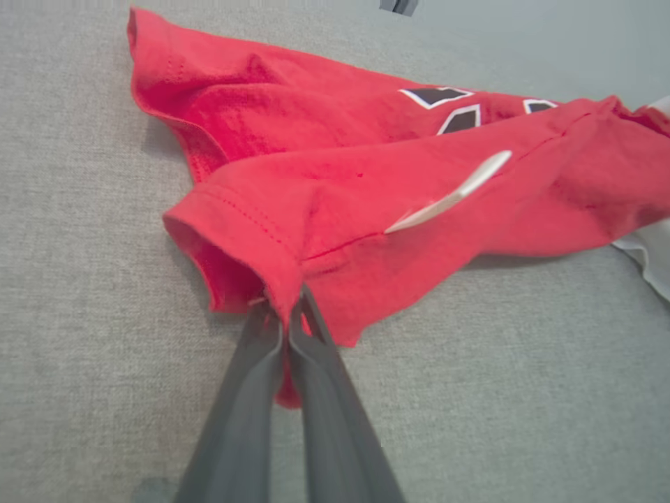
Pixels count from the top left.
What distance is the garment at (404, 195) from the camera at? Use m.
0.131 m

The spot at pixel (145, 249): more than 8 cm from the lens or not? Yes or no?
yes

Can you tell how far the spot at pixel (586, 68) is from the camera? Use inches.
31.5 in

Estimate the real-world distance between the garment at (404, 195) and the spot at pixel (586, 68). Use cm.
92.3 cm

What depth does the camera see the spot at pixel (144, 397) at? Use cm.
9.8 cm

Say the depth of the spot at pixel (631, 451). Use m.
0.167 m

